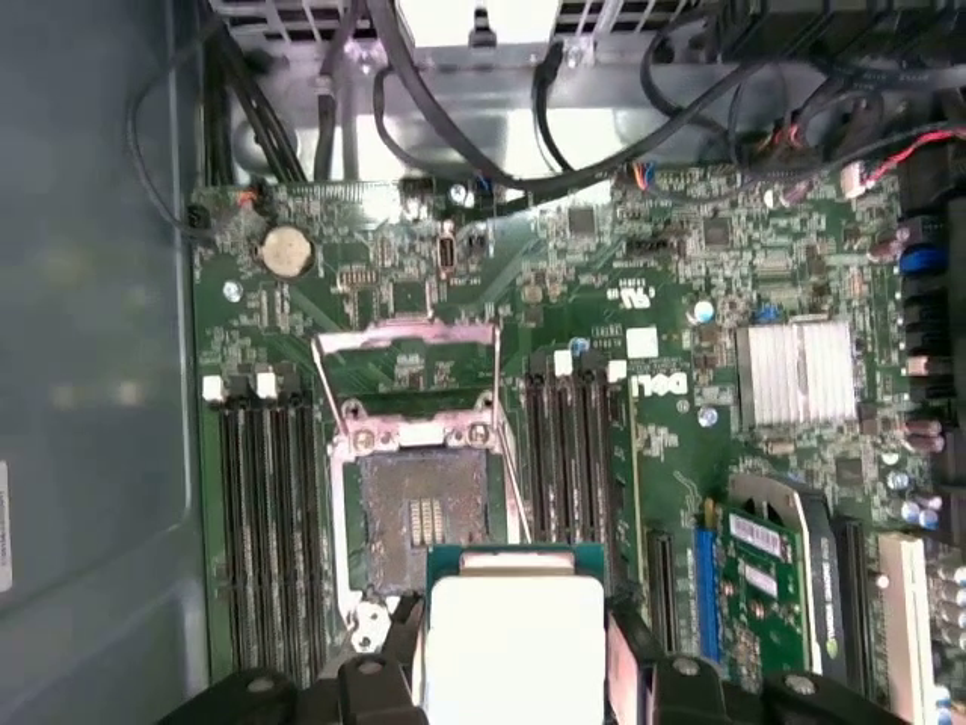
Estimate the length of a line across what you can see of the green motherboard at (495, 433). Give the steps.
Physical size ≈ 29.6 cm
Edge pixels: (200, 436), (899, 431)
Size in the image = √((899 − 200)² + (436 − 431)²) = 699 px
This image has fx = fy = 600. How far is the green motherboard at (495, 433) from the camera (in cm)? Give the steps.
Distance = focal length × physical size / size in the image = 600 × 29.6 / 699 = 25.4 cm
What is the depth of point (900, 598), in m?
0.248
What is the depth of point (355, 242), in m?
0.249
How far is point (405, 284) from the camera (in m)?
0.250
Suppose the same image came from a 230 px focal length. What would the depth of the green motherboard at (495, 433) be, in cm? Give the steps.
Distance = focal length × physical size / size in the image = 230 × 29.6 / 699 = 9.7 cm
